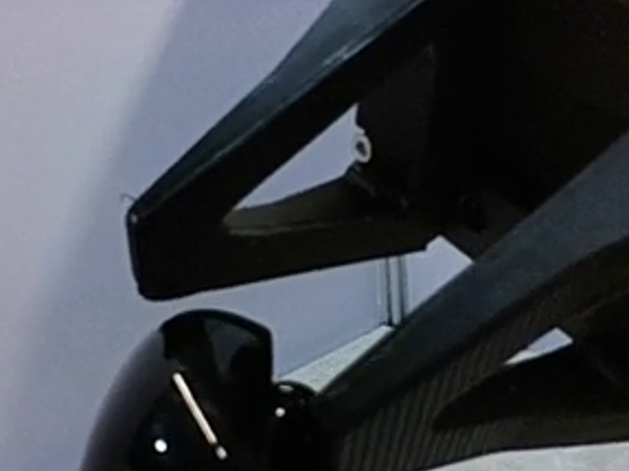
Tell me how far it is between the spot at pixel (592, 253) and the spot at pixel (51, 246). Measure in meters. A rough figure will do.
0.69 m.
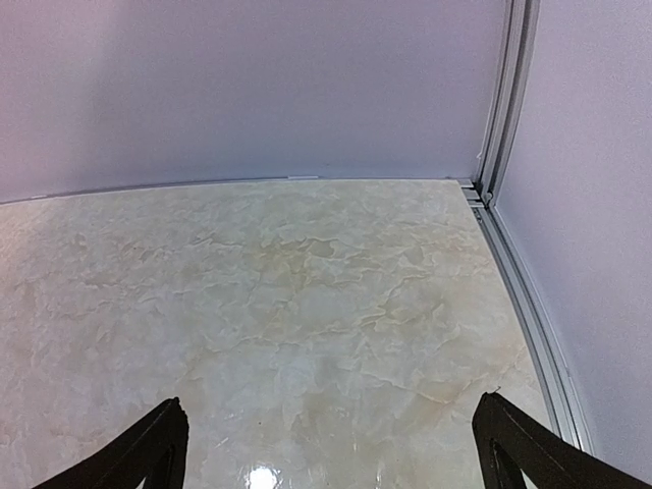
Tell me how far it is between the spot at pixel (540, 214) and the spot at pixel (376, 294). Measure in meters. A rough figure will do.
0.22 m.
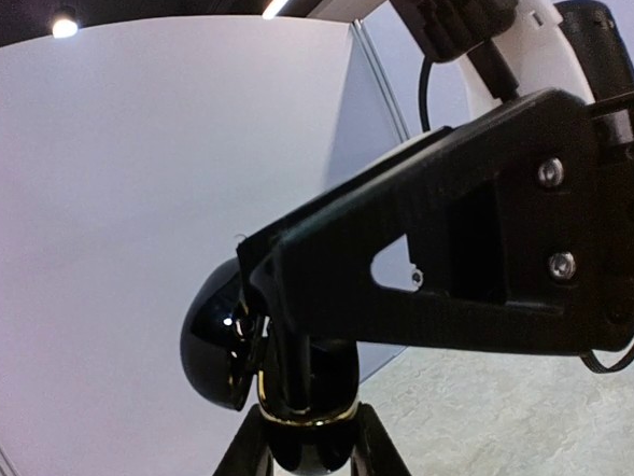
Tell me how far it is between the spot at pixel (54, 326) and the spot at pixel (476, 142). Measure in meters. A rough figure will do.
0.67 m.
